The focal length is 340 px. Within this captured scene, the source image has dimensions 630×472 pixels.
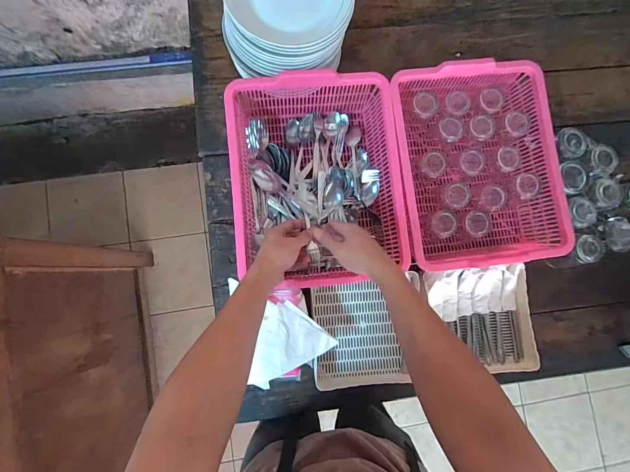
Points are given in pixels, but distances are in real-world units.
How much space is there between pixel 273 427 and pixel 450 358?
1.462ft

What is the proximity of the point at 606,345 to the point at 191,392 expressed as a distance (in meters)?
0.838

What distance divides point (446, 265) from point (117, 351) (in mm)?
941

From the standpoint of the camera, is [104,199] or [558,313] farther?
[104,199]

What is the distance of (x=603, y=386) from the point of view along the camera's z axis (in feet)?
4.506

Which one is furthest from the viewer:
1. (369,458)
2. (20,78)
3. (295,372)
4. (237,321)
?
(20,78)

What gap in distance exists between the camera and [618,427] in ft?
4.535

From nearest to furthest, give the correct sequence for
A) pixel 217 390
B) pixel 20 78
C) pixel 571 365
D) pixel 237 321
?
pixel 217 390 → pixel 237 321 → pixel 571 365 → pixel 20 78

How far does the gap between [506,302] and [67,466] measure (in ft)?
3.397

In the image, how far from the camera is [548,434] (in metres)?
1.371

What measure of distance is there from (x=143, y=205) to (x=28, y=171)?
49.8cm

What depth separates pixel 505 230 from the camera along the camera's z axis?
0.733 m

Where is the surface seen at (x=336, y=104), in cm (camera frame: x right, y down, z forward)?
(4.6, -27.7, 71.1)

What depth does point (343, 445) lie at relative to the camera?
21.20 inches

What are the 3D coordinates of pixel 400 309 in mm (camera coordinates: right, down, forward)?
(117, 101, 462)

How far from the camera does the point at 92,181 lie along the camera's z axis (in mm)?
1355

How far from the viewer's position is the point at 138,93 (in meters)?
1.326

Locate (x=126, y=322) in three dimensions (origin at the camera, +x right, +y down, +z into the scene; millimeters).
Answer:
(-593, 272, 1066)

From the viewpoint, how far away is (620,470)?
1.382 meters

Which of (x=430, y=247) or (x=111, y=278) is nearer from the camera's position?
(x=430, y=247)

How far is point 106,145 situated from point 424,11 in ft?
4.352

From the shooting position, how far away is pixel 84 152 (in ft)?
4.701

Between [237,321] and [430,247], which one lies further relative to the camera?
[430,247]
